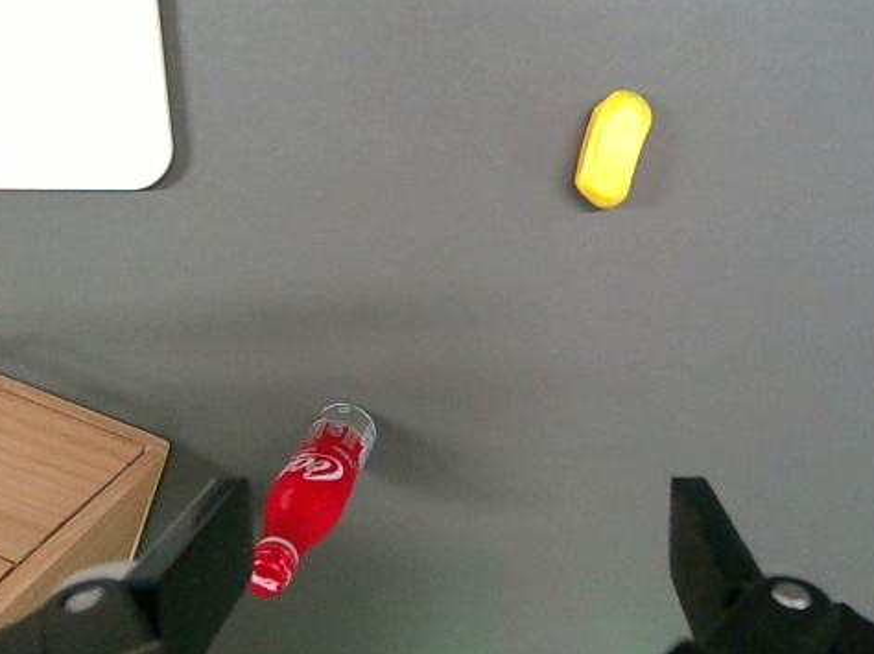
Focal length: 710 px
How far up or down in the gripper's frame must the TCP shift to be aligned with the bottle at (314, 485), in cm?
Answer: down by 14.7
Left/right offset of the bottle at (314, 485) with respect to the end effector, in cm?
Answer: left by 11.5
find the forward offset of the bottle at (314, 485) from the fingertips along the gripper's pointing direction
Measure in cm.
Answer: 30.5
